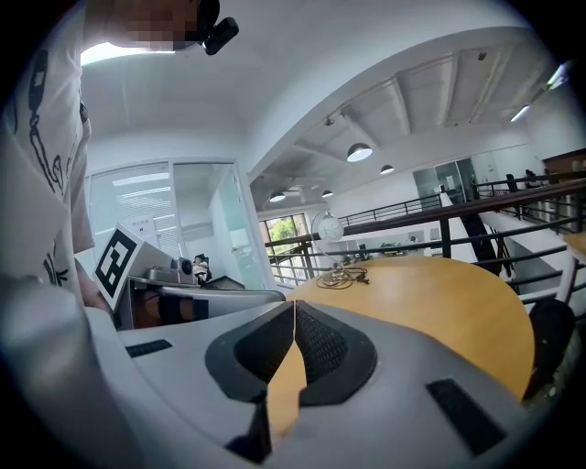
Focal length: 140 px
How far does the camera sit from the surface at <392, 123>?
[A] 2.93 metres
[B] 6.35 metres
Answer: A
Quick one: depth of the surface at <399, 299>?
[A] 0.42 metres
[B] 0.90 metres
Answer: A
depth from camera for the surface at <215, 236>
[A] 7.15 metres
[B] 3.74 metres
[C] 1.95 metres
[D] 13.69 metres
Answer: B
